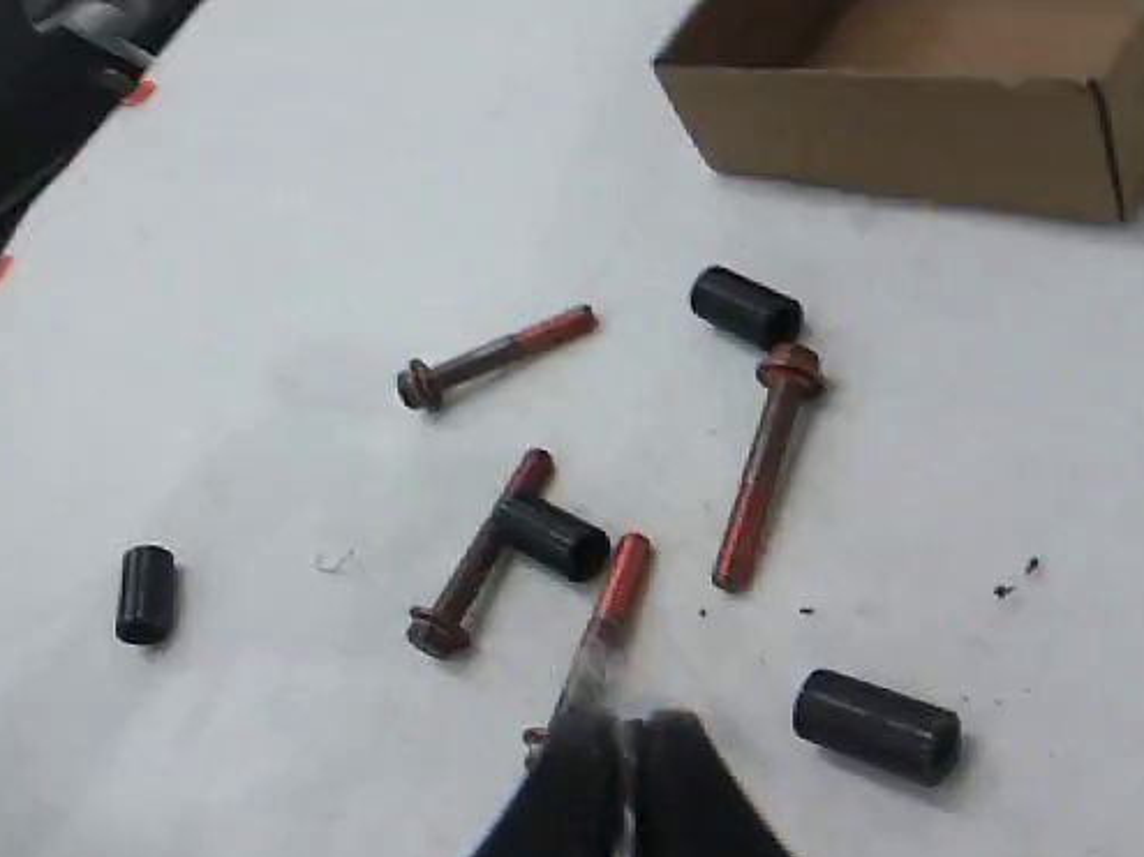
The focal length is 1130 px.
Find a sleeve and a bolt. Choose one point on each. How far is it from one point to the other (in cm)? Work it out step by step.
Sleeve: at (877, 728), depth ≈ 25.8 cm
Bolt: at (611, 590), depth ≈ 32.3 cm
Difference in the image plane ≈ 6.6 cm
Depth difference = 32.3 - 25.8 = 6.5 cm
Distance = √(difference in the image plane² + depth difference²) = √(6.6² + 6.5²) = 9.3 cm
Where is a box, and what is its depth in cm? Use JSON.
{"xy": [907, 118], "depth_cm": 32.6}
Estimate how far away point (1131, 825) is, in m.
0.24
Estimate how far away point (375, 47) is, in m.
0.59
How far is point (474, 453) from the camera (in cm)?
39.0
